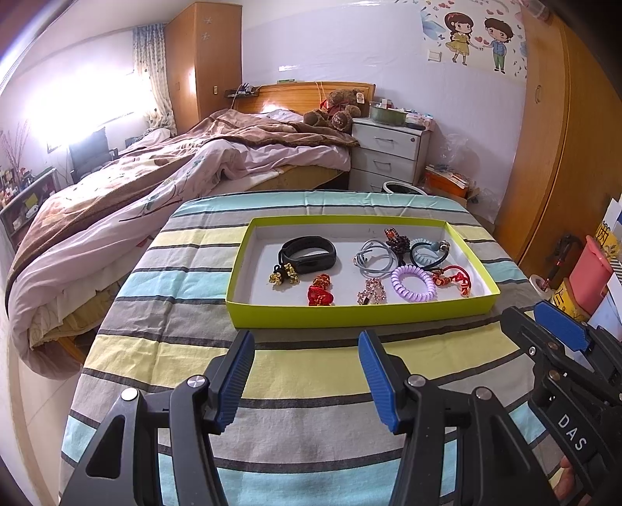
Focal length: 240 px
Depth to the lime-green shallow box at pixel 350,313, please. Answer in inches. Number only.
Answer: 7.6
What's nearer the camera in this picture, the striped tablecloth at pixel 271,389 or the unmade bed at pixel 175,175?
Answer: striped tablecloth
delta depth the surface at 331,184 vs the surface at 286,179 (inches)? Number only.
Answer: 14.9
